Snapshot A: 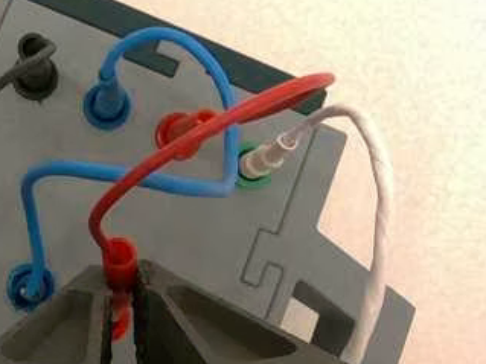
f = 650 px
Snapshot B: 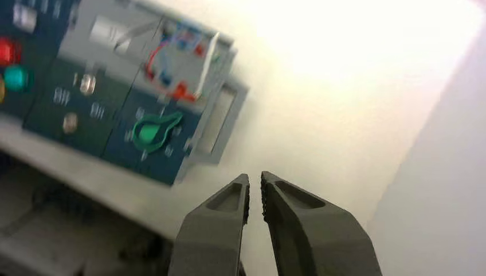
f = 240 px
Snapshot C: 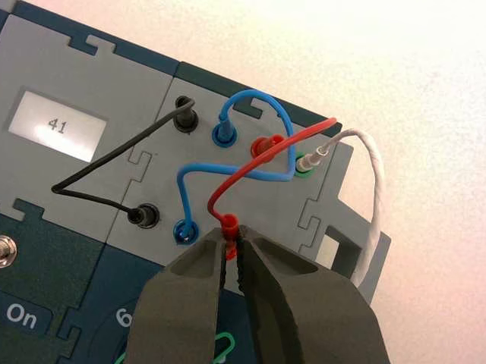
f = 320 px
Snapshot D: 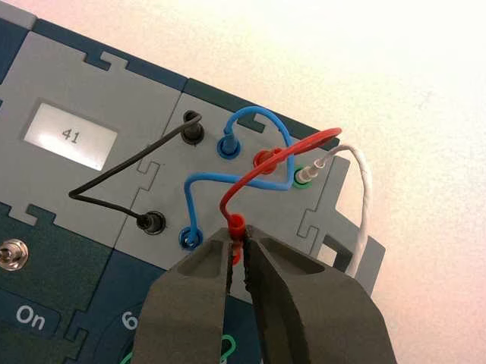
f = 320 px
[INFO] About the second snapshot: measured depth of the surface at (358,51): 47.1 cm
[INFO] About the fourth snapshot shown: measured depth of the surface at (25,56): 18.6 cm
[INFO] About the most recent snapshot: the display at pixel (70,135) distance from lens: 18.6 cm
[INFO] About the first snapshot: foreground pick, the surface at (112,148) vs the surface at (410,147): the surface at (112,148)
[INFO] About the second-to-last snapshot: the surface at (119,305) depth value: 16.9 cm
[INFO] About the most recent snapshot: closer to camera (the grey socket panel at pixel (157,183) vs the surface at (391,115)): the grey socket panel at pixel (157,183)
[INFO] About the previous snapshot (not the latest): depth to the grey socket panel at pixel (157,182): 17.7 cm
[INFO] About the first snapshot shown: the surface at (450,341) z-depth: 32.1 cm
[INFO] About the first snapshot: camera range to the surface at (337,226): 31.5 cm
